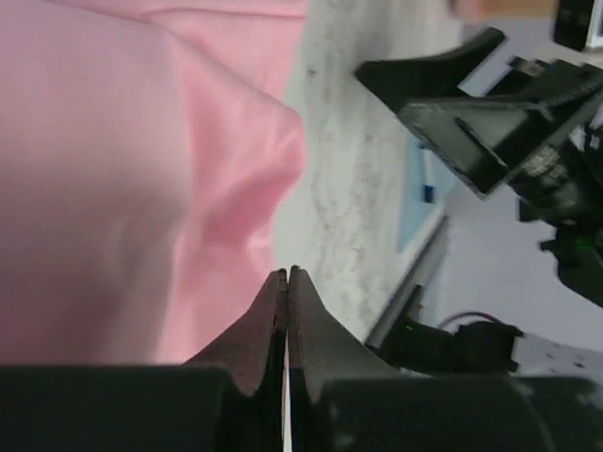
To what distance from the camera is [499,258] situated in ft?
2.860

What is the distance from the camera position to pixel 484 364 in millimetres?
561

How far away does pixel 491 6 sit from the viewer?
0.607m

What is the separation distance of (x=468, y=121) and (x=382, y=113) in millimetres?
154

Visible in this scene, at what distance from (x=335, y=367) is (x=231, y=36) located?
0.148 m

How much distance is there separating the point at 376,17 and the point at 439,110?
0.463 ft

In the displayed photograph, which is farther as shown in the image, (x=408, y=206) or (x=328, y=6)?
(x=408, y=206)

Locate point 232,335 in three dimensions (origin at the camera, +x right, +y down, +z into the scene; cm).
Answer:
(-1.3, 2.1, 9.1)

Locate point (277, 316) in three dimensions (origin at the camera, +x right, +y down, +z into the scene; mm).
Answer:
(-5, 19, 102)

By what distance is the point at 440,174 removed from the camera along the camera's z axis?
705 millimetres

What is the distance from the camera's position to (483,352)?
0.572m

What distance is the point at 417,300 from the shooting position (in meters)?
0.693

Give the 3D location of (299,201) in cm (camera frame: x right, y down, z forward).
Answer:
(-0.1, -1.6, 32.5)

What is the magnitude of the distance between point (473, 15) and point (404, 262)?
1.058ft

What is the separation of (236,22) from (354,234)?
10.80 inches

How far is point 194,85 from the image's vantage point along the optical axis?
0.543 ft

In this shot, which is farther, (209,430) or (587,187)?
(587,187)

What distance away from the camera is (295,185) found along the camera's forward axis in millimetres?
317

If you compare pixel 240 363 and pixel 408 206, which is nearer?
pixel 240 363

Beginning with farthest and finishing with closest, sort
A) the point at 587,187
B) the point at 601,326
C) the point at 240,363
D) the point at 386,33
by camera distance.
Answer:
the point at 601,326 > the point at 386,33 > the point at 587,187 > the point at 240,363

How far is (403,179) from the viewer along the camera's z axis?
54.6 centimetres

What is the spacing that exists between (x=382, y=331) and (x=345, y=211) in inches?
8.77

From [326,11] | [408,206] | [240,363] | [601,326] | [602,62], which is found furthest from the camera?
[601,326]
